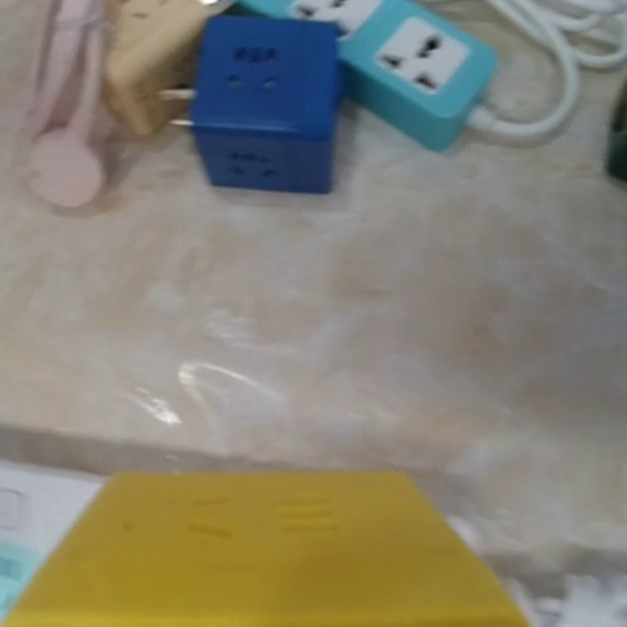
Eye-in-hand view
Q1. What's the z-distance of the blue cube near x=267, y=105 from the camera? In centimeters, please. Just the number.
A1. 26.4

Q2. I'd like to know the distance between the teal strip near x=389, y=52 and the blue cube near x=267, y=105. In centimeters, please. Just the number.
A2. 7.7

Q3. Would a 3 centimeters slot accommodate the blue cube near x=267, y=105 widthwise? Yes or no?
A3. No.

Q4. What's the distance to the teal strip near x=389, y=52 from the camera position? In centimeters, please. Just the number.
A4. 29.9

